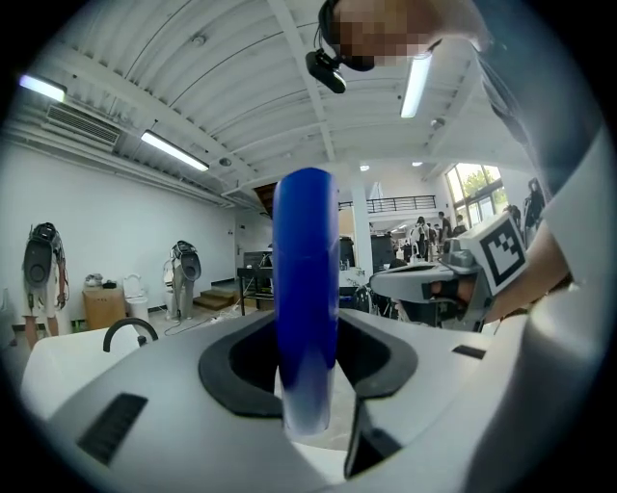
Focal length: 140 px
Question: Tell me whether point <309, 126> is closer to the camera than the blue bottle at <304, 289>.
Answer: no

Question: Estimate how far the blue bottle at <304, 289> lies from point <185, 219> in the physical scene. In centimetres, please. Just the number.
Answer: 379

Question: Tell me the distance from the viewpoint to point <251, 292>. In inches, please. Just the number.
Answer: 104

